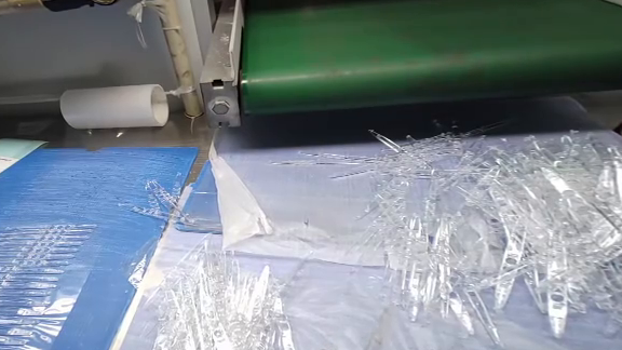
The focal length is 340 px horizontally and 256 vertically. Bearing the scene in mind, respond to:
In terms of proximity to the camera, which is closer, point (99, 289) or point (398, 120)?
point (99, 289)

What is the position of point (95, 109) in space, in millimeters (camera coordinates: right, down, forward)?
(-345, -146, 498)

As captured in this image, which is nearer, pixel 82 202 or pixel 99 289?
pixel 99 289

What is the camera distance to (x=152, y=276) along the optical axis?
29.8cm

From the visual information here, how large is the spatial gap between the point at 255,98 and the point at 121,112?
0.252 m

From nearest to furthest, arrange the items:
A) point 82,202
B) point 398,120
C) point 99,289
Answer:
point 99,289
point 82,202
point 398,120

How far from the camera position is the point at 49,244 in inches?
12.53

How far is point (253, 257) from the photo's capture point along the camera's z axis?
32.8 cm

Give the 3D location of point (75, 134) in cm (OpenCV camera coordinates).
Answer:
(-39.4, -9.8, 50.6)

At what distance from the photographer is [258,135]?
1.752 ft

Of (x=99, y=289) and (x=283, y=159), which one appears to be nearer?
(x=99, y=289)

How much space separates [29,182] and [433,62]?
54.9 cm

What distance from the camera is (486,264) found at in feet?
1.115

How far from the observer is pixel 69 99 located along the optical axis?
1.629 feet

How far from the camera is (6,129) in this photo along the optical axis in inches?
21.19

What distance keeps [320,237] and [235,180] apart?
14.6 centimetres

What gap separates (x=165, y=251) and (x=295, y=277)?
0.138m

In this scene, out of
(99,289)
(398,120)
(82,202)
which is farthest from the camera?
(398,120)

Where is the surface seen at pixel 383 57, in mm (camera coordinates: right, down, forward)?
(70, -166, 429)

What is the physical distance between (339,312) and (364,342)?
0.032 meters

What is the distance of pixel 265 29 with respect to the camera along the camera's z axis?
48.9 cm

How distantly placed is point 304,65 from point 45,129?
478mm

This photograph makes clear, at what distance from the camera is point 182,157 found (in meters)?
0.478
